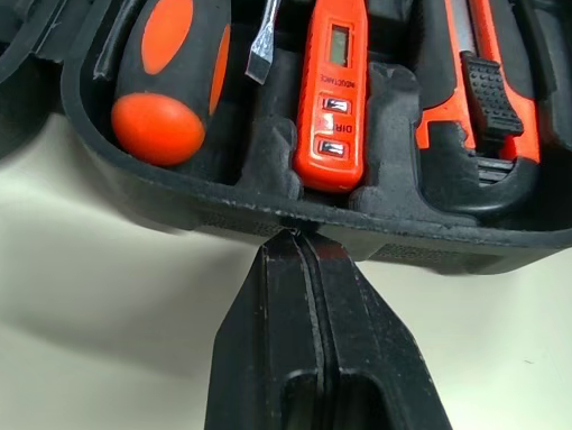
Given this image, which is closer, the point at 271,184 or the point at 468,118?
the point at 271,184

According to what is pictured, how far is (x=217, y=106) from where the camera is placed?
12.2 centimetres

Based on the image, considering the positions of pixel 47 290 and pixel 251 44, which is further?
pixel 251 44

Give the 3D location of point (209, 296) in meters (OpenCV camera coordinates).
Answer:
(-0.018, 0.019, 0.105)

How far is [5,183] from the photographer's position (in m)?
0.107

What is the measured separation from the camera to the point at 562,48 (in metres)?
0.144

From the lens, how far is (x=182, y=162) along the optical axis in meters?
0.108

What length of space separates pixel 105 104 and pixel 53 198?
0.027 meters

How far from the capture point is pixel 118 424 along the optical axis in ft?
0.290

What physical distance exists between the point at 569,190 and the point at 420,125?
43 millimetres

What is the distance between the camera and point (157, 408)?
91 mm

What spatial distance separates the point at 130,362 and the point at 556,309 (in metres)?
0.110

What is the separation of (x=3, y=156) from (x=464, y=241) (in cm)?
11.4

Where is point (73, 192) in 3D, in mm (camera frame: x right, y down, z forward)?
(-54, -6, 110)

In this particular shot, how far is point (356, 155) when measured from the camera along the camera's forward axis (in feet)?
0.363

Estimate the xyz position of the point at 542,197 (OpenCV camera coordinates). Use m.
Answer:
(0.070, -0.005, 0.124)

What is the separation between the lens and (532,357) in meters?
0.114

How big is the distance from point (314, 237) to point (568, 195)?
0.239 ft

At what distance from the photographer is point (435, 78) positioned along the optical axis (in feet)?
0.433

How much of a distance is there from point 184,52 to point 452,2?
99mm

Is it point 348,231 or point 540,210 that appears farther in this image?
point 540,210
